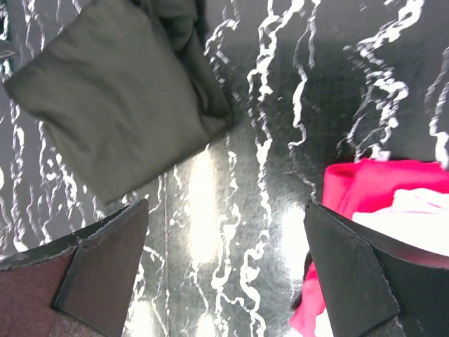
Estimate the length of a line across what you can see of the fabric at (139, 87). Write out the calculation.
Physical size ~ 19.9 cm
Edges: (79, 15), (194, 153)
Size in pixels = sqrt((194 - 79)**2 + (153 - 15)**2) = 180 px
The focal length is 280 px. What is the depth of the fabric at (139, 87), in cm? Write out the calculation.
Distance = focal length * physical size / size in pixels = 280 * 19.9 / 180 = 31.0 cm
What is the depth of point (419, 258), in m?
0.072
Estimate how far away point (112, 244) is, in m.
0.104
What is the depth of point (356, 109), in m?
0.286
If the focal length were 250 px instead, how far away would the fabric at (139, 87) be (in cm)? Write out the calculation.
Distance = focal length * physical size / size in pixels = 250 * 19.9 / 180 = 27.6 cm
